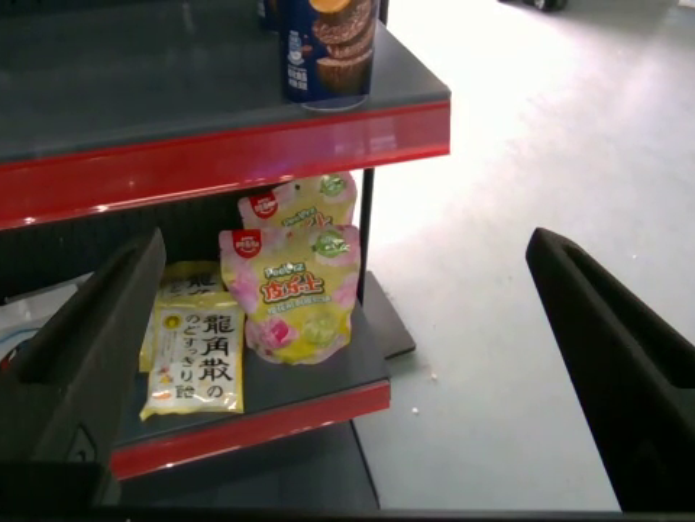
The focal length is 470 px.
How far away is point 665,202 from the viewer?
1831 mm

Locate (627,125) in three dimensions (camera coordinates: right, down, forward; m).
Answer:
(1.189, -0.579, 2.121)

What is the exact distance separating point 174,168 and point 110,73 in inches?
5.14

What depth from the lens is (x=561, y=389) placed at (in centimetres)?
125.7

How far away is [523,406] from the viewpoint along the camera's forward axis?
1216 mm

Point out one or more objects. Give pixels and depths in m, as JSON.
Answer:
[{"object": "pink-and-green pouch", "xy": [287, 283], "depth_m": 0.591}, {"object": "white-and-yellow packet", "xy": [193, 355], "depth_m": 0.639}]

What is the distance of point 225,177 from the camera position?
32.4cm

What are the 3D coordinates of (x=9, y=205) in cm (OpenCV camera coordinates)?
(-21.8, -3.6, 28.5)

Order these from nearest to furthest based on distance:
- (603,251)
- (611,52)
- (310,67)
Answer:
(310,67) < (603,251) < (611,52)

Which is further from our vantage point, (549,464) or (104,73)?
(549,464)

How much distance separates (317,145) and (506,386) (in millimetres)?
1082

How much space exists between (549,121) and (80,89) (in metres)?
2.10

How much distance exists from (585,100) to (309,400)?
215.2 cm

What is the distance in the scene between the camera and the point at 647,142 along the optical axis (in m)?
2.05

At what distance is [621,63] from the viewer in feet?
8.21

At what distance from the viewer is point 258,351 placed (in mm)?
665

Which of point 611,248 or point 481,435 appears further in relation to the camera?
point 611,248

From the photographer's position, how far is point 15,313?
2.039 feet
